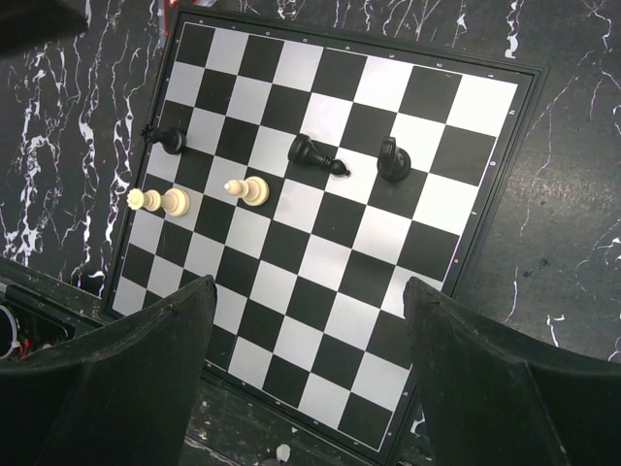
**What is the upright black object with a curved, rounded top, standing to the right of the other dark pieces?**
It is a black chess knight.

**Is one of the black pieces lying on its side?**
Yes, it is

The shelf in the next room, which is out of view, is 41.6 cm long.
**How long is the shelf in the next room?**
The shelf in the next room is 41.6 cm long.

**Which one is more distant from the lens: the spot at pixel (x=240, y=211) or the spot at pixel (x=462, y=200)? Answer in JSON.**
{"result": "spot at pixel (x=240, y=211)"}

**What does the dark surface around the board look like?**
Black marble with white veins

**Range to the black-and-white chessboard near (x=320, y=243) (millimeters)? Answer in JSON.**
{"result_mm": 303}

